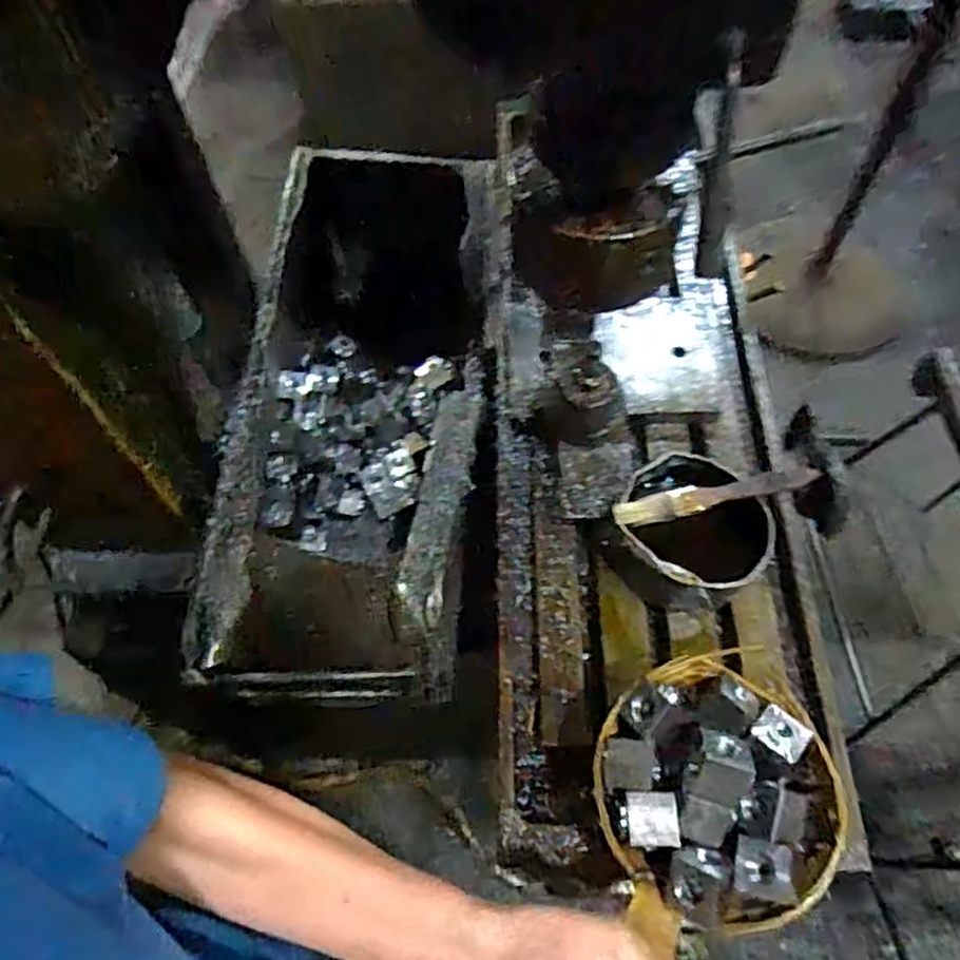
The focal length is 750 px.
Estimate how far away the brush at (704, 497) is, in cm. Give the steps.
Edge pixels: (614, 521), (819, 470)
Real span across the view ≈ 15.2 cm
Span in pixels = √((819 − 614)² + (521 − 470)²) = 211 px
Distance from the camera = focal length × real span ÷ span in pixels = 750 × 15.2 ÷ 211 = 54.0 cm
